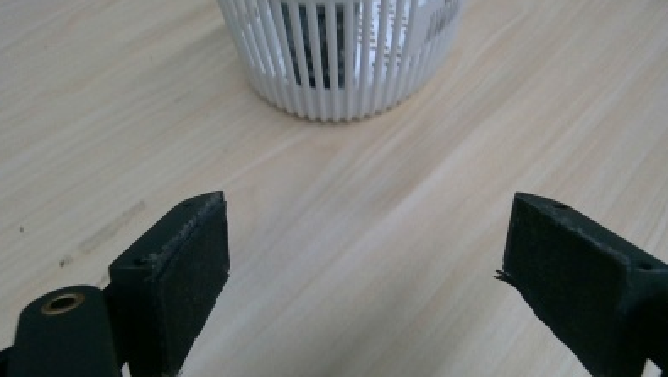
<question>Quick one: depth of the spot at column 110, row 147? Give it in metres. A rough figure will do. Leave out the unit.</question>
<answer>0.23</answer>
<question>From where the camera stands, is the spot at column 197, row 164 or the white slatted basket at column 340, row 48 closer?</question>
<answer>white slatted basket at column 340, row 48</answer>
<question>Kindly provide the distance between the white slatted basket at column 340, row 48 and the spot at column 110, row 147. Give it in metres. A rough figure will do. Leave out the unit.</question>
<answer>0.16</answer>
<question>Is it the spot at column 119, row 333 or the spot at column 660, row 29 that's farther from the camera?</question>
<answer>spot at column 660, row 29</answer>
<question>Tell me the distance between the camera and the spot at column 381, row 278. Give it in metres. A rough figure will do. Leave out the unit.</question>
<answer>0.18</answer>
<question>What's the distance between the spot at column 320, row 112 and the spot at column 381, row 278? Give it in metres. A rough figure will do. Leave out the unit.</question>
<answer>0.10</answer>
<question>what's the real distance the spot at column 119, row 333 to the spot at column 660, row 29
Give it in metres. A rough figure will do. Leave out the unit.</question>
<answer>0.37</answer>
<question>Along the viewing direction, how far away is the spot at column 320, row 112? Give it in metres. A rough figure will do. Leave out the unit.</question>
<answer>0.22</answer>
